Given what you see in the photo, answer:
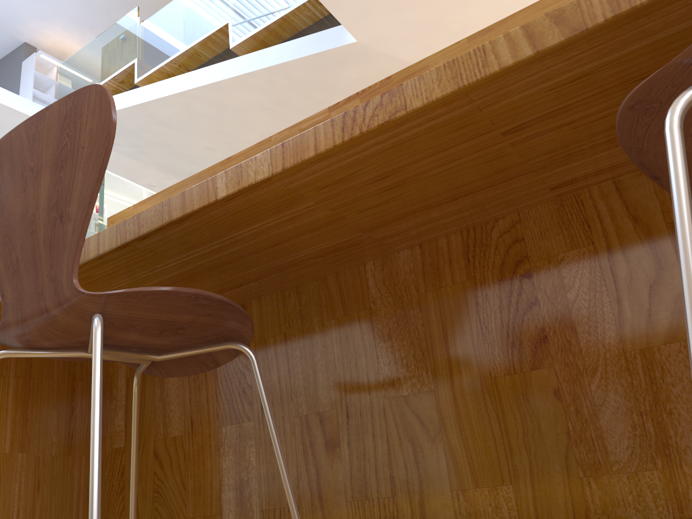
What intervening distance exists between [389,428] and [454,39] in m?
4.55

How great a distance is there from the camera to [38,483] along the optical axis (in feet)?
4.90

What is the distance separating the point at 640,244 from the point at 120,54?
739cm

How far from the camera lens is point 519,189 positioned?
1.06 m

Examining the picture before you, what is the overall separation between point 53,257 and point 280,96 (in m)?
5.64

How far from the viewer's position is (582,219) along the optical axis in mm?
1085

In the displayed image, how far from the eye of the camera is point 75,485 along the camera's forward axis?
1.57 m

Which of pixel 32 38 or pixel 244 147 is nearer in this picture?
pixel 244 147

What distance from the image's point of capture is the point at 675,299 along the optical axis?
97 cm

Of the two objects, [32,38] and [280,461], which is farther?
[32,38]

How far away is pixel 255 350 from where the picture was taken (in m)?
1.45

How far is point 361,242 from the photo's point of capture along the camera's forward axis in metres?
1.21

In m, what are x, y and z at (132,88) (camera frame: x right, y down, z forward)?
(-2.63, -2.11, 7.39)

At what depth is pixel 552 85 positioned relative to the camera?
77cm

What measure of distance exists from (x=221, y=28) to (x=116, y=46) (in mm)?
1860

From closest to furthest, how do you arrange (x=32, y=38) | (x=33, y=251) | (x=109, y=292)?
1. (x=109, y=292)
2. (x=33, y=251)
3. (x=32, y=38)

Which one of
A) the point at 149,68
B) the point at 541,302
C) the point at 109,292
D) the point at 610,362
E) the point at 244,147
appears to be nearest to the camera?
the point at 109,292

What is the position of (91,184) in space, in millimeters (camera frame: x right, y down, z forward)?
(-352, -103, 829)

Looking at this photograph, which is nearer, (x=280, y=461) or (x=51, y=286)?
(x=51, y=286)

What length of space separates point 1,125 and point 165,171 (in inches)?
87.6

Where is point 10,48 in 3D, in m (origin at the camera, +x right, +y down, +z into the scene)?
(-5.40, -3.40, 9.64)

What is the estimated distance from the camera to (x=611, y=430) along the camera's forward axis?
98 centimetres

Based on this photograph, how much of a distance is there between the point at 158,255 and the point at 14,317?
308 millimetres
